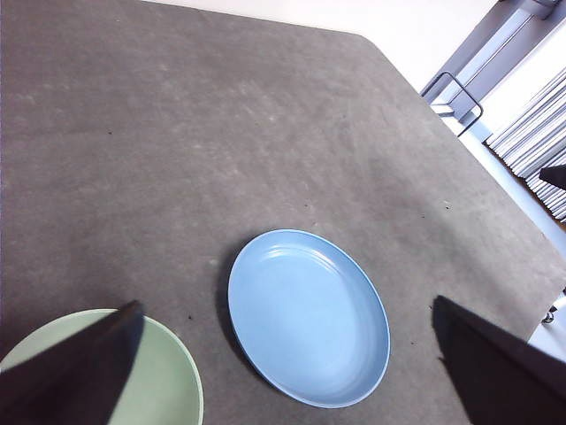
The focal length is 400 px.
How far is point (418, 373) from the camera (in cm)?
48.5
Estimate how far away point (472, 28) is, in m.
1.45
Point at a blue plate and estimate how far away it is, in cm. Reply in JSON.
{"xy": [309, 319], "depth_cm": 44.3}
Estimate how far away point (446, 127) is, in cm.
100.0
